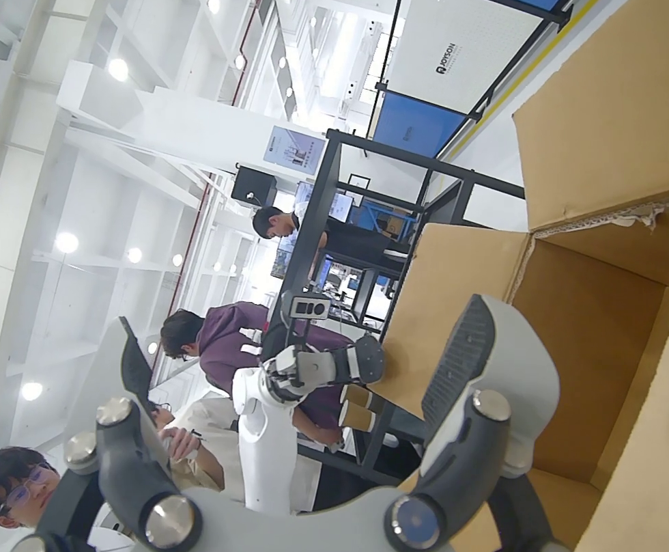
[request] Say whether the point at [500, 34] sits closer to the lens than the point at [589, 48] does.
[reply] no
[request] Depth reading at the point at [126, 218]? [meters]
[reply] 3.924
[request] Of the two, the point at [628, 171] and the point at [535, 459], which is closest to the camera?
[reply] point at [628, 171]
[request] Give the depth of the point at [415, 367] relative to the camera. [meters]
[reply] 0.372
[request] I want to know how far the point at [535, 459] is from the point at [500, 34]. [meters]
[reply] 2.774
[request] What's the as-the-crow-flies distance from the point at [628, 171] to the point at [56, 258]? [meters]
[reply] 4.358
